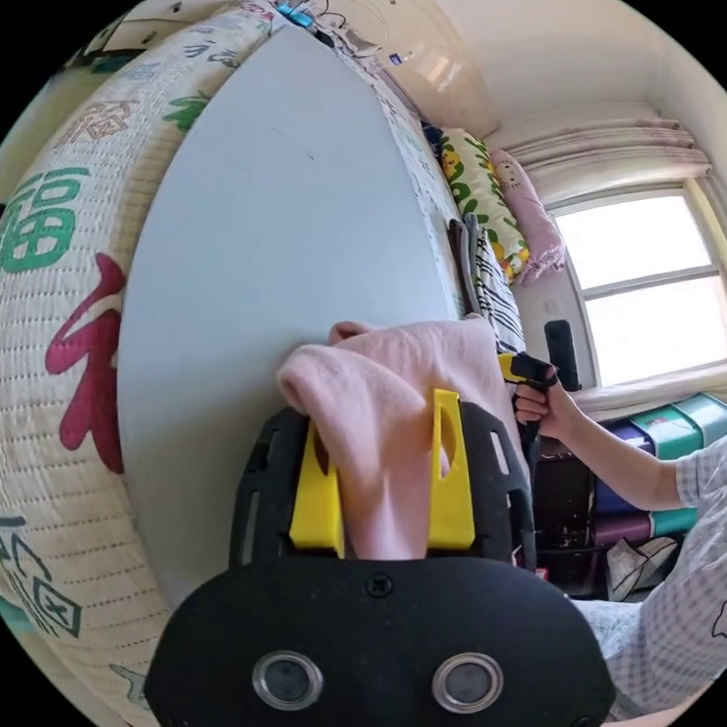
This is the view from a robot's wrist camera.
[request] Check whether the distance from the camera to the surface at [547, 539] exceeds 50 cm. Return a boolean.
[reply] true
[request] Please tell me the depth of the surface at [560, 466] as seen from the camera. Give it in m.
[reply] 0.857
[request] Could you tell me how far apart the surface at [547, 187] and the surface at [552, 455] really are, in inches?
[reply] 65.7
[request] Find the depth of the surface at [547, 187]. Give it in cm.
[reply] 117.8
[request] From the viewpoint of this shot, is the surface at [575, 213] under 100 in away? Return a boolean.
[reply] true
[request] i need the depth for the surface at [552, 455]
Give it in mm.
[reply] 902
